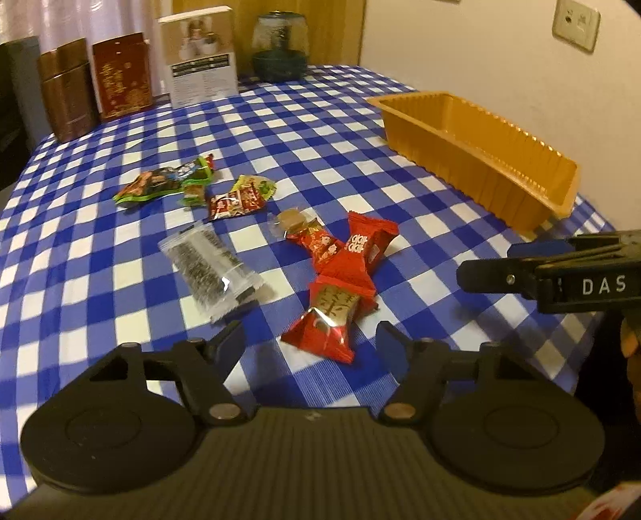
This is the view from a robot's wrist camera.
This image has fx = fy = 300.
(1) depth of the white carton near (200, 56)
Say it as you would aloud.
Solution: forty-two centimetres
(2) depth of the red-and-gold candy near (331, 320)
Say it as you would aloud.
Solution: sixteen centimetres
(3) depth of the dark red box near (122, 76)
Say it as you would aloud.
Solution: thirty-nine centimetres
(4) depth of the blue-and-white checked tablecloth near (321, 132)
Say it as you would aloud.
Solution: thirty-nine centimetres
(5) depth of point (488, 213)
Say it as you would aloud.
Solution: twenty-nine centimetres
(6) depth of the red packet near (363, 248)
Say it as you would aloud.
Solution: twenty centimetres
(7) What is the true 3D distance from the dark red box near (122, 76) to the white carton near (200, 56)? Say it as you would aloud.
Solution: fifteen centimetres
(8) What distance separates point (289, 185) from the camera? Say it as you would aloud.
Solution: thirty centimetres
